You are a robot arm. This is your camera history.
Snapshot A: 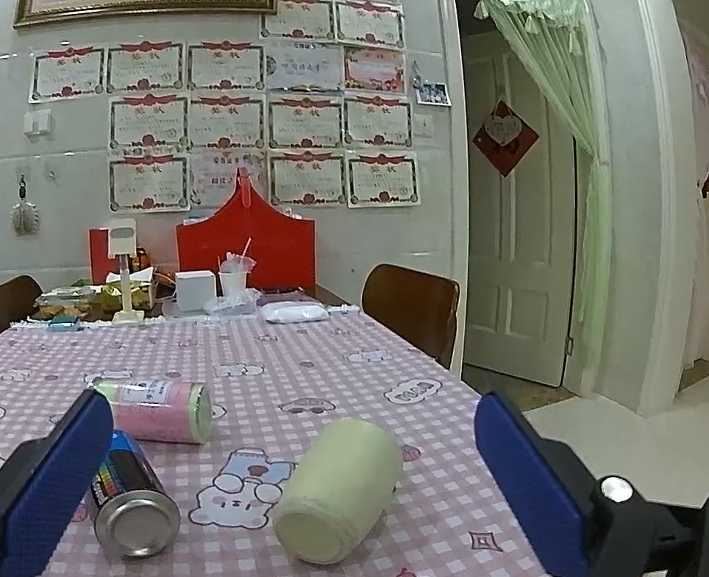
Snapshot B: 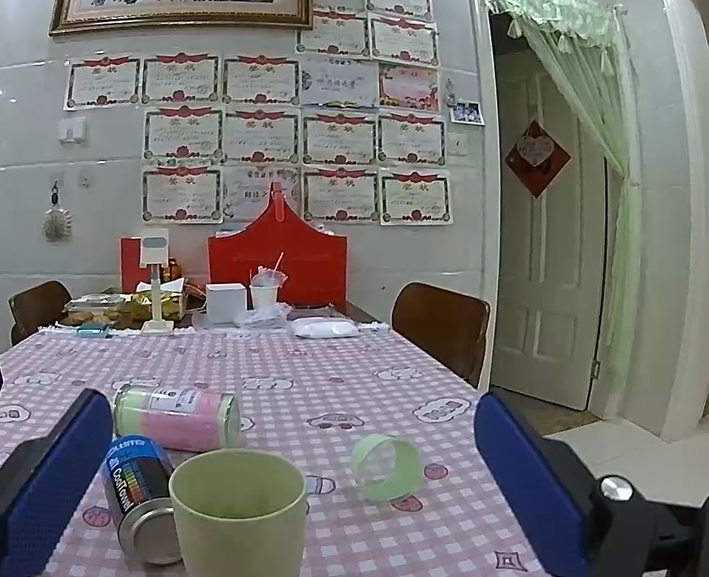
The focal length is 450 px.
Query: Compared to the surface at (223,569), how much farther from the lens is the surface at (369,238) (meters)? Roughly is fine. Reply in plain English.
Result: 1.4 m farther.
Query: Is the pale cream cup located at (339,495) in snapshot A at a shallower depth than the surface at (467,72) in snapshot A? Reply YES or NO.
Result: YES
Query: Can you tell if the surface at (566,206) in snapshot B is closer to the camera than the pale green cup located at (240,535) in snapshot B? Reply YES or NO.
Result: NO
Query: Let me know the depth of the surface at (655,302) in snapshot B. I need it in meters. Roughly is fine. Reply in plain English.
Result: The surface at (655,302) in snapshot B sits about 1.9 m away.
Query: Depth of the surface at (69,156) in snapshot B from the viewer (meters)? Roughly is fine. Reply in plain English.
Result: Depth: 1.3 m.
